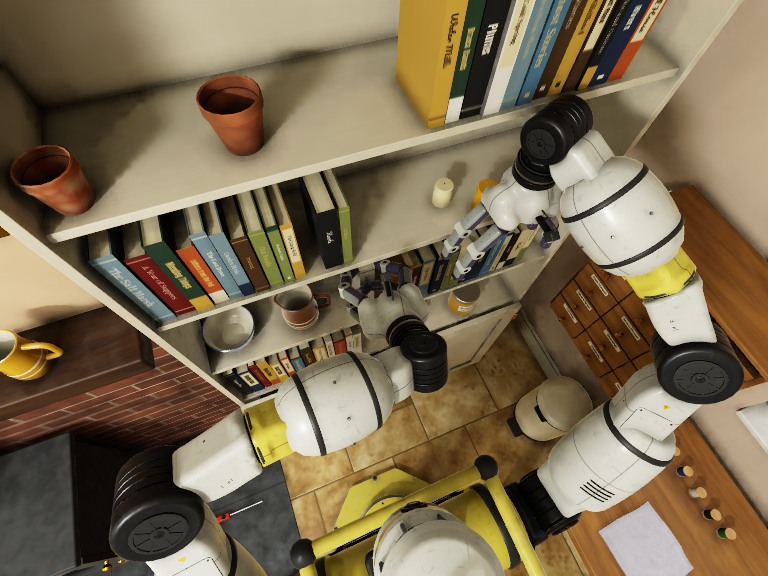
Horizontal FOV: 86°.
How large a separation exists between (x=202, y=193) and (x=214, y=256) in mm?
168

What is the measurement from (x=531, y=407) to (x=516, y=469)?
36.4 centimetres

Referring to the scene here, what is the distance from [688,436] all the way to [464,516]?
977mm

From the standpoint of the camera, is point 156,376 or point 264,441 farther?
point 156,376

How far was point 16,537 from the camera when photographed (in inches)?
48.13

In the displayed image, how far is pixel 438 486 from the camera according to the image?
885 millimetres

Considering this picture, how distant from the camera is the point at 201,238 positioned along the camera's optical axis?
0.667 m

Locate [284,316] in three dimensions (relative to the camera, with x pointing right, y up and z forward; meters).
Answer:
(-0.271, -0.078, 1.114)

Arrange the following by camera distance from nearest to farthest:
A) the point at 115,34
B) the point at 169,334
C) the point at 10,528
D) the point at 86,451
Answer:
the point at 115,34, the point at 169,334, the point at 10,528, the point at 86,451

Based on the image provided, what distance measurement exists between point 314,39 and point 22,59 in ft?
1.400

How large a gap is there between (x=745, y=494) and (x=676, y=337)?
1134 millimetres

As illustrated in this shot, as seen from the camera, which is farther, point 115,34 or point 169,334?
point 169,334

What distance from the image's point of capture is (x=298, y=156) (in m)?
0.613

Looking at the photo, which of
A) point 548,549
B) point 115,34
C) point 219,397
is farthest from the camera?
point 548,549

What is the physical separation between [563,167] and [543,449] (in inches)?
72.88

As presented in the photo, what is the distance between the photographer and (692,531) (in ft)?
4.138

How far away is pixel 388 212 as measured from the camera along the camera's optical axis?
97.1 cm

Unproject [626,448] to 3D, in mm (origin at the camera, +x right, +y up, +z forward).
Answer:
(462, -306, 778)

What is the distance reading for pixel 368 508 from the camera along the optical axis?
1842 mm

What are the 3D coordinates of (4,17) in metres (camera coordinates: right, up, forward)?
(-0.496, 0.353, 0.534)

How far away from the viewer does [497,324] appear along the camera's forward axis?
169.9 centimetres

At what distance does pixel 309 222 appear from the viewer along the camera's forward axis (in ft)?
2.963

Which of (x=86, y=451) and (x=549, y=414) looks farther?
(x=549, y=414)
